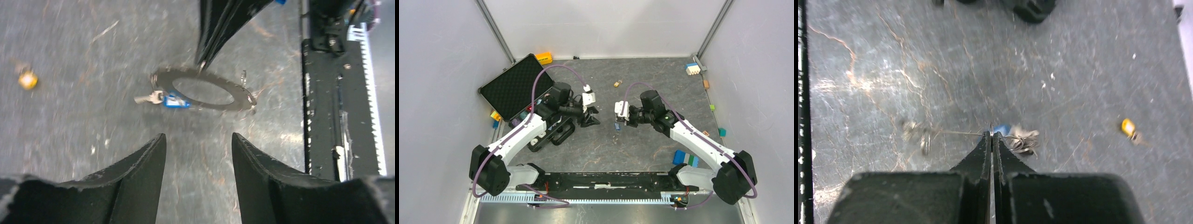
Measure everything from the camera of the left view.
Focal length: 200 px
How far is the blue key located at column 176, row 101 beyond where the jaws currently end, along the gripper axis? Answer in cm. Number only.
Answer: 15.4
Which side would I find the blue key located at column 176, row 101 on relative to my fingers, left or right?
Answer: left
